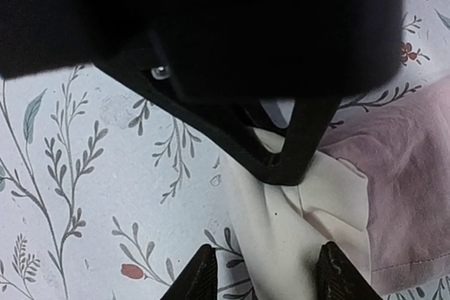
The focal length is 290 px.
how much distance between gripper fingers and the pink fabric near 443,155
Distance is 3 inches.

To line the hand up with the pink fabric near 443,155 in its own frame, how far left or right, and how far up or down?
Go 3 inches to the right and 1 inch up.

